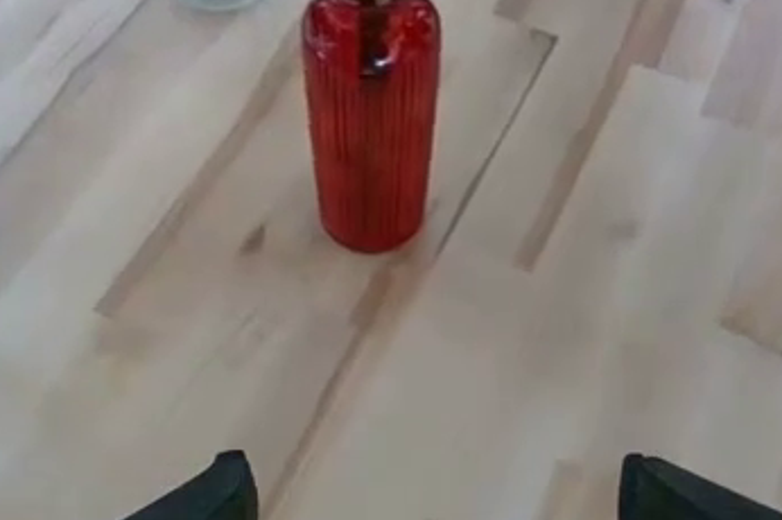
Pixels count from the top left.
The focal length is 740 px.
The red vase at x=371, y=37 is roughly 5 cm across.
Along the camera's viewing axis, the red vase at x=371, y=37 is 25 cm out.
